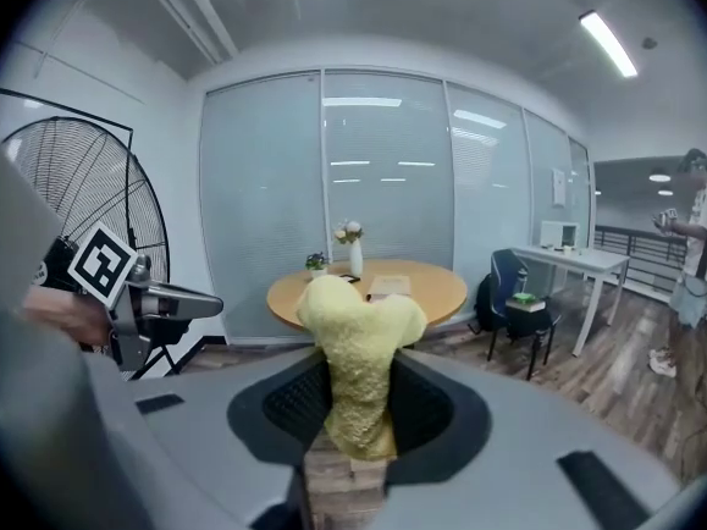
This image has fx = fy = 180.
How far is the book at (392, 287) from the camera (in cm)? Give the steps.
Actual size ≈ 15.6 cm
Edges: (370, 287), (410, 287)
Size in pixels = 410 − 370 = 40 px
Depth = focal length × actual size ÷ size in pixels = 180 × 15.6 ÷ 40 = 70.2 cm
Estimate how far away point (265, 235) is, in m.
1.325
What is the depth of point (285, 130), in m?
1.202
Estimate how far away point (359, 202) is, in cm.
140.1
